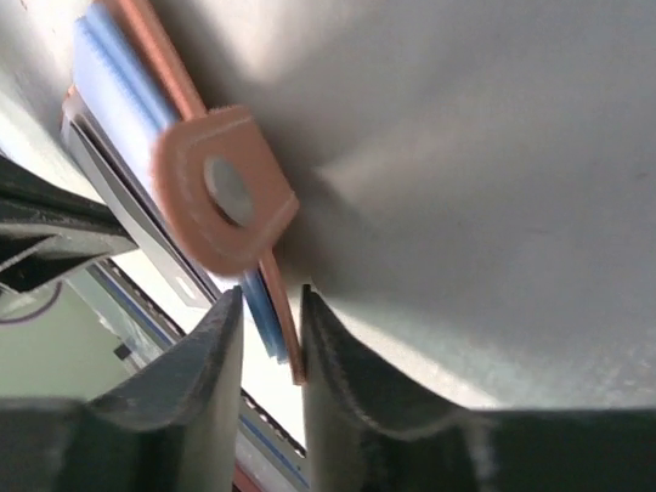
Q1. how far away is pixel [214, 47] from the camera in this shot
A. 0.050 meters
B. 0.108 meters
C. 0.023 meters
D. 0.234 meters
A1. B.

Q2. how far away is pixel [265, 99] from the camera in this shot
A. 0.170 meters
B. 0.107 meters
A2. B.

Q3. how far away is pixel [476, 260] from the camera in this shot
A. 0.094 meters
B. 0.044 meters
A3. A.

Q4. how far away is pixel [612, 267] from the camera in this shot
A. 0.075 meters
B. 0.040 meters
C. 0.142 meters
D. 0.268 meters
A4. A.

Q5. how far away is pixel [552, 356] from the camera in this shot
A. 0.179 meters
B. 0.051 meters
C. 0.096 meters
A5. C.

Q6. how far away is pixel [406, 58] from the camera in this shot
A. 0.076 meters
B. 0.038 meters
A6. A.

